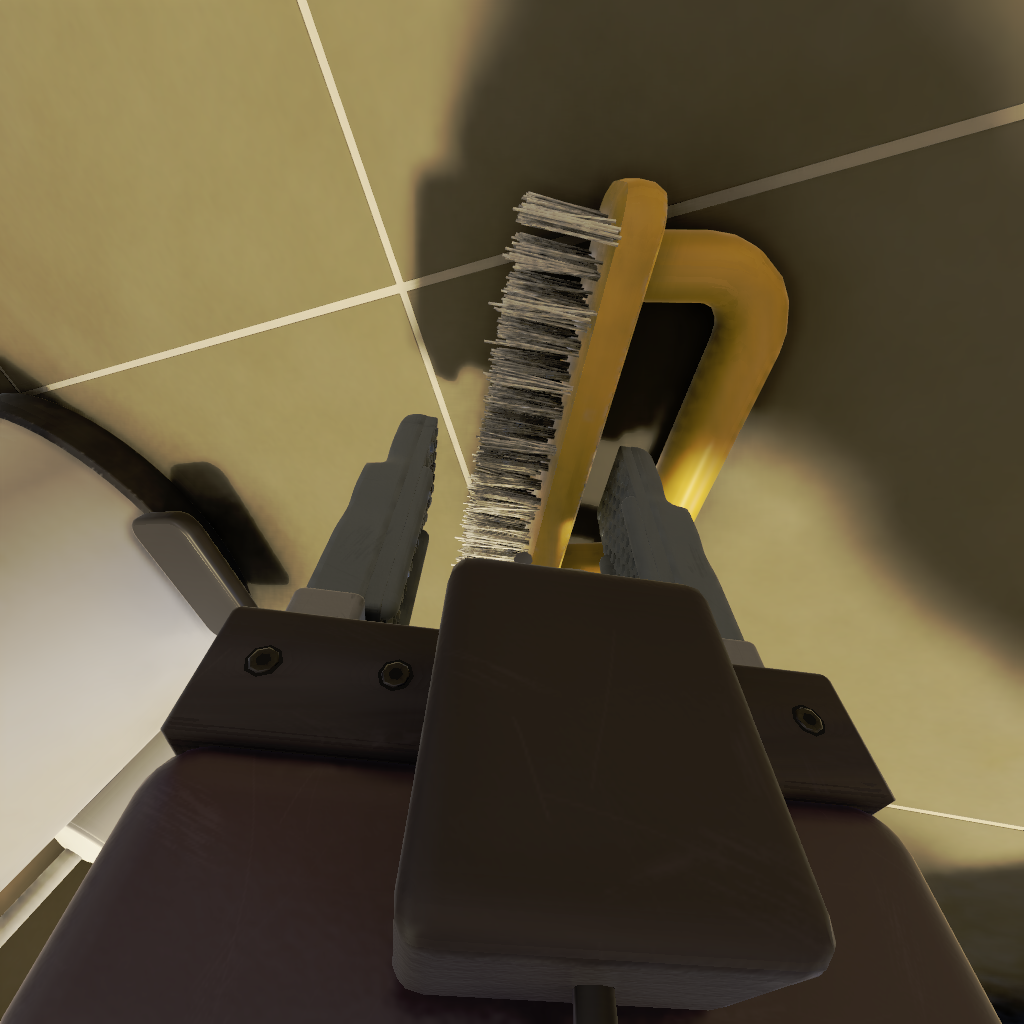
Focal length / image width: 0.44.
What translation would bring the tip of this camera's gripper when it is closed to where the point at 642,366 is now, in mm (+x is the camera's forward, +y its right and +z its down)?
(16, 43, -38)

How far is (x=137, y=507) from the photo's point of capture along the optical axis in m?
0.291

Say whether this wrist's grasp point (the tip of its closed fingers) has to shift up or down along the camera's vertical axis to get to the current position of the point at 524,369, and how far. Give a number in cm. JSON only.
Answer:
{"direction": "up", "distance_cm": 2.7}

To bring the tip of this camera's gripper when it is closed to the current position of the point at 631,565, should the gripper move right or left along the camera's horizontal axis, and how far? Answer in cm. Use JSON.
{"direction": "right", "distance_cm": 2.7}

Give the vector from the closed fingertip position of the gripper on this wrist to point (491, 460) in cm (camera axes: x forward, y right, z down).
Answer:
(-0.6, -1.0, -0.2)

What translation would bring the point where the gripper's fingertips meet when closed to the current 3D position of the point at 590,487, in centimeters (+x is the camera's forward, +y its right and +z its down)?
(5.1, 3.0, 0.4)

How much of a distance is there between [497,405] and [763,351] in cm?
7.7

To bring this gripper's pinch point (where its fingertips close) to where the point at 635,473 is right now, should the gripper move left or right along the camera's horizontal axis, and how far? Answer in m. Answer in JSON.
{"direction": "right", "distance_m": 0.032}

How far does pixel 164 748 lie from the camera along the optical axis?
419 mm

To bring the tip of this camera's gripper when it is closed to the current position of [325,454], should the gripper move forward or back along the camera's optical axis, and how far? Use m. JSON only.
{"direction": "forward", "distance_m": 0.093}

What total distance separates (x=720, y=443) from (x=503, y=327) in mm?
77

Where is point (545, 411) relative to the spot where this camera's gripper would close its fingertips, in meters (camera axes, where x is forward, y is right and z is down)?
(-0.017, 0.006, -0.015)

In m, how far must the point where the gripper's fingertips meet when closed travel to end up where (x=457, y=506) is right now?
0.089

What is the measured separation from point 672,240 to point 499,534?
0.109 metres

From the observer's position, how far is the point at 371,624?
0.073 meters

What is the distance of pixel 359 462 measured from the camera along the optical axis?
0.245m

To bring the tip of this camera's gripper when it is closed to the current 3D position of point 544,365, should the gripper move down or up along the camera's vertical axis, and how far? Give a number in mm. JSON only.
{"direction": "up", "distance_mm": 28}

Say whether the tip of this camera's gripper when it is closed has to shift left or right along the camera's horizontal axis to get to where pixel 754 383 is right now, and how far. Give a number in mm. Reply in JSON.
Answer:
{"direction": "right", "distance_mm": 68}

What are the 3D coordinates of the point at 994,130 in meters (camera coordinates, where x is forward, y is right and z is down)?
(0.116, 0.116, -0.092)

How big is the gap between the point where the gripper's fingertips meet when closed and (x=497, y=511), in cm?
1.7
